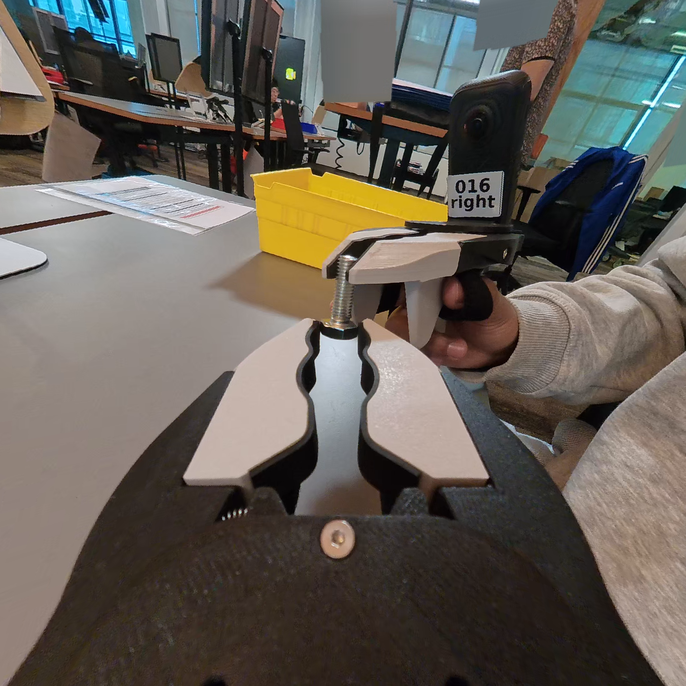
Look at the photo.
In this image, the depth of the spot at pixel (632,216) is roughly 3.7m.
In this image, the depth of the spot at pixel (303,277) is roughly 0.4m.
In this image, the depth of the spot at pixel (534,400) is roughly 1.5m.
In this image, the depth of the spot at pixel (560,218) is roughly 2.0m.
In this image, the depth of the spot at pixel (633,139) is roughly 4.1m.
